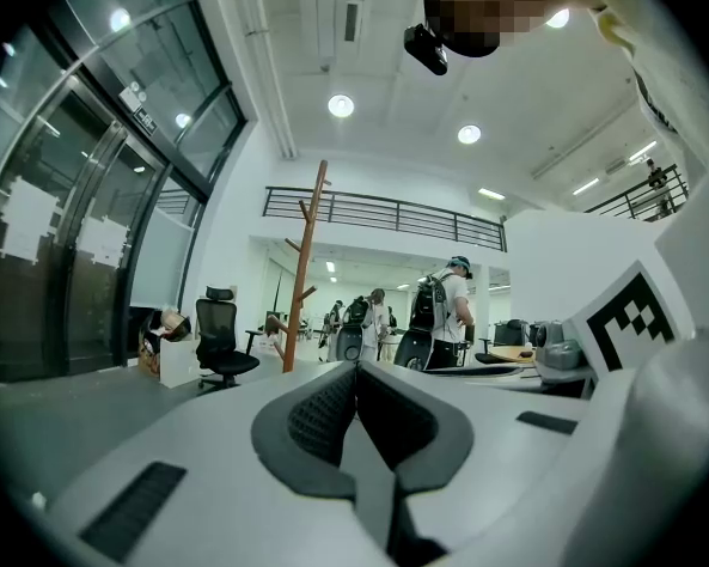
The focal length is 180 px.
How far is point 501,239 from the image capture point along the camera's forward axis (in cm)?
409.0

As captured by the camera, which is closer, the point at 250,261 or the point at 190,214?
the point at 190,214

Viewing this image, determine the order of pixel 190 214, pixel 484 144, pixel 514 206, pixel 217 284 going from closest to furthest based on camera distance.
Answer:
pixel 190 214
pixel 217 284
pixel 484 144
pixel 514 206

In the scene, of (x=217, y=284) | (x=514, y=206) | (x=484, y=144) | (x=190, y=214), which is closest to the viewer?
(x=190, y=214)

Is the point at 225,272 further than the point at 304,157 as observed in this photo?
No

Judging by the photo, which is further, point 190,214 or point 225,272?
point 225,272

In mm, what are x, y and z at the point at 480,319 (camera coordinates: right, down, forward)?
(2937, 885, 3714)

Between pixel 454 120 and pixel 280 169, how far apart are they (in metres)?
4.511

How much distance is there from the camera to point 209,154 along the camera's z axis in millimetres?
2149

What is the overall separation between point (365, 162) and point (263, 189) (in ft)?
8.710

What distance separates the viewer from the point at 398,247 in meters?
3.785

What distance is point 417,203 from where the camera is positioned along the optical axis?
4.028m

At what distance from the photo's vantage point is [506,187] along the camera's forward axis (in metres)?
4.192

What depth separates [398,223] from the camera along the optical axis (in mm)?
3926

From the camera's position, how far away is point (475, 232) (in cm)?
406.2

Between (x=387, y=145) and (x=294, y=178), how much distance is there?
251.3 cm

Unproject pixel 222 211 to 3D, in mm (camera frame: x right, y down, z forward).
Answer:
(-2217, -1194, 2508)

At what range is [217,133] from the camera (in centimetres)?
209.1

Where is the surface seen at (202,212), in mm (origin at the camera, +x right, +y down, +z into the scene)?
(-2492, -1136, 2314)

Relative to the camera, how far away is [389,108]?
296.4 centimetres

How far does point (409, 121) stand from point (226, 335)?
536.6 centimetres

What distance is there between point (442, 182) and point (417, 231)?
1857mm

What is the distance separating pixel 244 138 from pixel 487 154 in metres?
5.825
